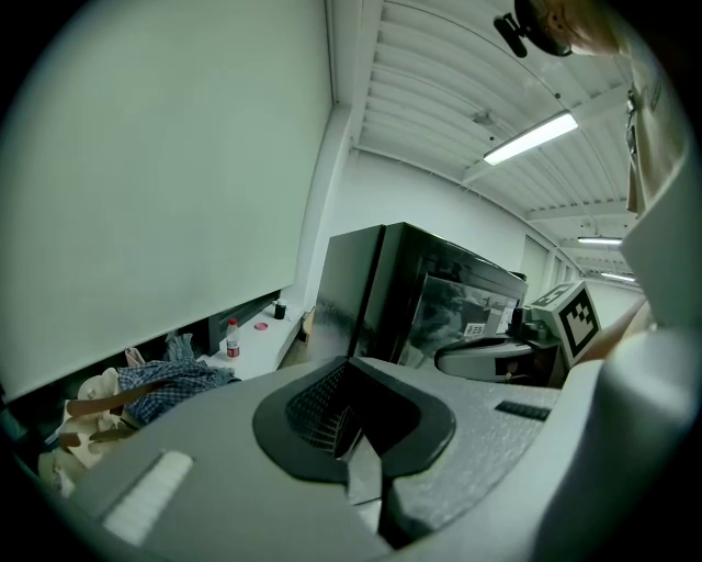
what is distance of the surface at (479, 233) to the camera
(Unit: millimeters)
Around 2568 mm.
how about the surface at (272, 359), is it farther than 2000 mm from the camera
nope
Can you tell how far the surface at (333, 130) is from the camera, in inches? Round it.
Maybe 53 in.
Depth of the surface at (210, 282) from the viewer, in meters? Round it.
Close to 0.56 m.
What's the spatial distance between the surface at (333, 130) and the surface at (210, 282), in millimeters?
Approximately 1735 mm.
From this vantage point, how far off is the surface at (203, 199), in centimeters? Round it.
The surface at (203, 199) sits about 43 cm away.
